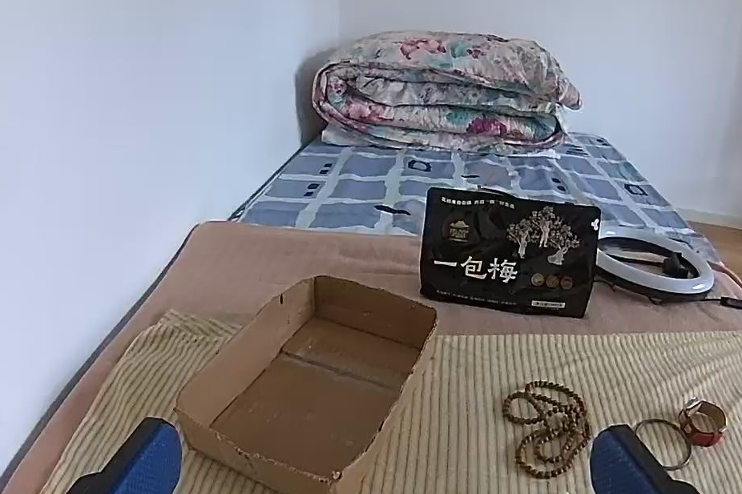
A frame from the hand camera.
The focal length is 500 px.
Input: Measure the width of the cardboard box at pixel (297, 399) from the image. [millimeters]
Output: Roughly 181 millimeters
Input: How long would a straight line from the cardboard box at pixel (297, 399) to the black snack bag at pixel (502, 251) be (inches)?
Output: Roughly 12.9 inches
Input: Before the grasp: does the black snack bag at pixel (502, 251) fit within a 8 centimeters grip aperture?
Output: No
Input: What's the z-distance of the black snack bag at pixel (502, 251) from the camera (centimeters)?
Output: Roughly 63.9 centimeters
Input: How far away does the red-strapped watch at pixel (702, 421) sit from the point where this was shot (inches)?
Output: Roughly 17.7 inches
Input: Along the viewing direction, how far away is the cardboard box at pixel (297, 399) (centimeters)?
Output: Roughly 49.1 centimeters
